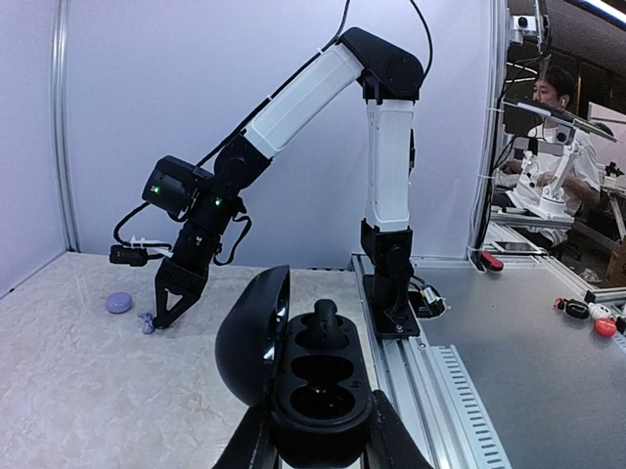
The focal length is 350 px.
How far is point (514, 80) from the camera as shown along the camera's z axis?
0.617 metres

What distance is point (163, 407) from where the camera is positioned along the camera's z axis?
340mm

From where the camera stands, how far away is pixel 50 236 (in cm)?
69.0

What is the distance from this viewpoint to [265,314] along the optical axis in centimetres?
7.5

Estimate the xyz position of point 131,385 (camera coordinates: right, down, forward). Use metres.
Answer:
(-0.229, 0.189, 0.365)

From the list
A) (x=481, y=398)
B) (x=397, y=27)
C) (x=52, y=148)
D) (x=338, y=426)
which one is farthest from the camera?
(x=52, y=148)

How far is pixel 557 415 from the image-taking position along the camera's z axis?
32.0 cm

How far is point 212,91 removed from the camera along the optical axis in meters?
0.667

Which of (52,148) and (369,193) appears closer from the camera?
(369,193)

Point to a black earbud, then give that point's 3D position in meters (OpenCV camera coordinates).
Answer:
[326, 322], at (0.004, 0.025, 0.097)

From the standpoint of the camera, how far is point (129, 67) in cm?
64.3

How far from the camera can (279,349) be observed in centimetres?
8.5

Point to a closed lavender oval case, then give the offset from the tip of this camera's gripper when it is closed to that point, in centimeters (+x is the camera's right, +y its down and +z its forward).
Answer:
(118,304), offset (-32.9, 6.6, 41.6)

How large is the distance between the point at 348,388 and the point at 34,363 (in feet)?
1.693

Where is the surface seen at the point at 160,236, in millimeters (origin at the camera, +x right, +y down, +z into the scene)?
(-366, 4, 774)

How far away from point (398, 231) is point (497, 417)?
0.298m

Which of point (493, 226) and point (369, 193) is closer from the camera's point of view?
point (369, 193)

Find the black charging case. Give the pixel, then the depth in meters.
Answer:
[318, 395], 0.076 meters

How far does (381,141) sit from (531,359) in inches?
15.64

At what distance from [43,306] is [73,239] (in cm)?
34.0
